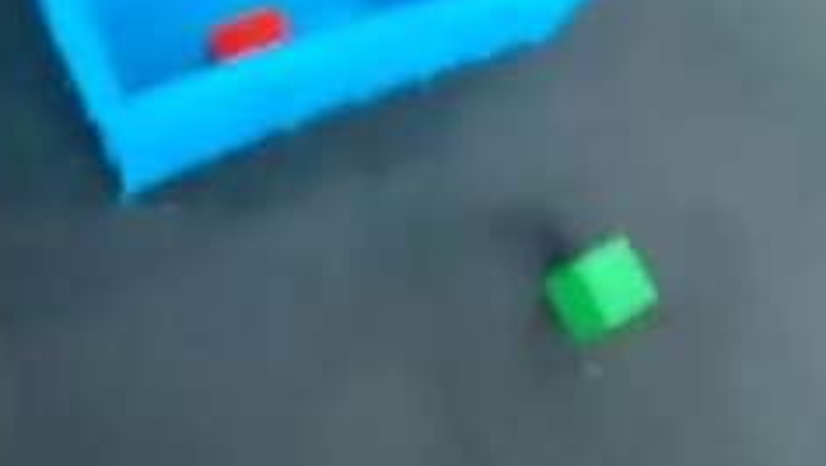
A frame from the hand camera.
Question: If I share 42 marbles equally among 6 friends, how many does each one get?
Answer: Each friend gets 7 marbles.

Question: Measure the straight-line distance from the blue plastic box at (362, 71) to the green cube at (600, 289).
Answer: 5.1 inches

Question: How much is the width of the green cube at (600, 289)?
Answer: 1.7 inches

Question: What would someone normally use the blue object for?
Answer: It's normally used for holding or storing small things.

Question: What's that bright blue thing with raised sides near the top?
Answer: An open box or tray

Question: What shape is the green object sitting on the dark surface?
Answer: A cube

